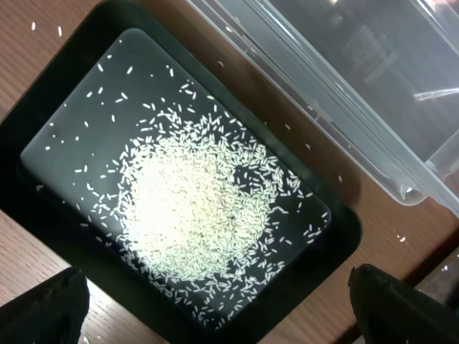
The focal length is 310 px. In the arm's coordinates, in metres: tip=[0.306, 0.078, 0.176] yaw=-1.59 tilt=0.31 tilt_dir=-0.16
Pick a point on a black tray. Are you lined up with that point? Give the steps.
Black tray: at (7, 181)
Going straight down, the gripper lands at: (206, 180)
Gap right in the image ≈ -0.168 m
Gap up in the image ≈ 0.000 m
Image right, in the arm's axes = (cos(yaw), sin(yaw)) = (cos(-1.59), sin(-1.59)) = (-0.019, -1.000)
Image up, in the arm's axes = (-sin(yaw), cos(yaw)) = (1.000, -0.019)
Move = gap right × image right + gap up × image up = -0.168 × (-0.019, -1.000) + 0.000 × (1.000, -0.019) = (0.003, 0.168) m
New position = tip + move = (0.306, 0.078) + (0.003, 0.168) = (0.309, 0.246) m
Distance to move = √(0.003² + 0.168²) = 0.168 m
Lined up (within 0.02 m)? 0.168 ≥ 0.02, so no
